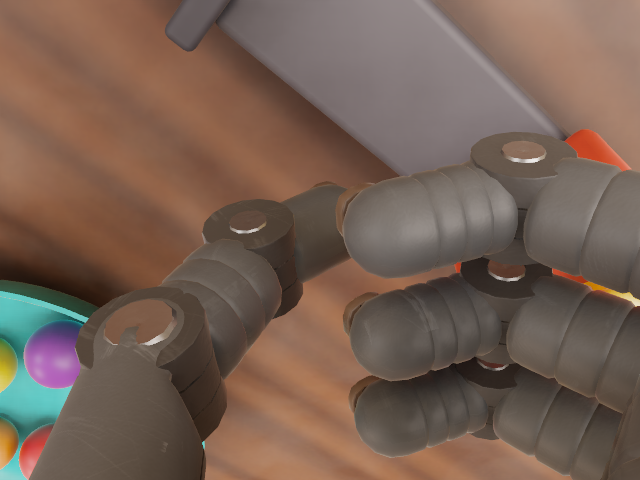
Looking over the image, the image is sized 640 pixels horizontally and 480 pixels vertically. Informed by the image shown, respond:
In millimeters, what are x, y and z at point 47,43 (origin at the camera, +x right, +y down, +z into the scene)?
(-81, -58, 167)

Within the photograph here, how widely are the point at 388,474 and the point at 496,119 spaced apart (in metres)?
0.204

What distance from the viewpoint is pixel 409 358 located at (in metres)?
0.094

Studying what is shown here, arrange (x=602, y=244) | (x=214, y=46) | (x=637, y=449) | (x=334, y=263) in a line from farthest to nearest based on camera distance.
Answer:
(x=214, y=46) → (x=334, y=263) → (x=602, y=244) → (x=637, y=449)

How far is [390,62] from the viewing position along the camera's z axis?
0.479ft

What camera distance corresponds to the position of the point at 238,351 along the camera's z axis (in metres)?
0.102

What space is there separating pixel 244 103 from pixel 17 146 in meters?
0.078

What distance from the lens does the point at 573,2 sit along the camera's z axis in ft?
0.516

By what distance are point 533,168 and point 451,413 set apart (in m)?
0.051

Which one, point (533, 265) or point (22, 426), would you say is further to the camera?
point (22, 426)

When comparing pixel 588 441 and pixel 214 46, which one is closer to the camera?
pixel 588 441

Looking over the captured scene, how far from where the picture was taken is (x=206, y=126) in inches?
7.11

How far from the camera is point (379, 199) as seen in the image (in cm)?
8.2

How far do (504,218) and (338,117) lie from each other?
8.1 cm

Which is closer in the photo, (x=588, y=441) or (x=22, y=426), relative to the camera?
(x=588, y=441)

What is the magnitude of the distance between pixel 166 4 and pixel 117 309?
0.332ft

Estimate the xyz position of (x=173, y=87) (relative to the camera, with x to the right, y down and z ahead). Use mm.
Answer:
(-45, -47, 173)

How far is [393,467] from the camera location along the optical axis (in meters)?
0.285

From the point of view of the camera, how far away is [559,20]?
0.525 ft

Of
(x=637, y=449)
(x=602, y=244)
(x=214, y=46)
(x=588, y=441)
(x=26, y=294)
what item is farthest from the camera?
(x=26, y=294)

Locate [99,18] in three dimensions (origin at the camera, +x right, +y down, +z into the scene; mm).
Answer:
(-64, -64, 162)

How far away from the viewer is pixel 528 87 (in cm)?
17.1

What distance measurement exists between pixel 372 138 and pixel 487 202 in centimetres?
7.9
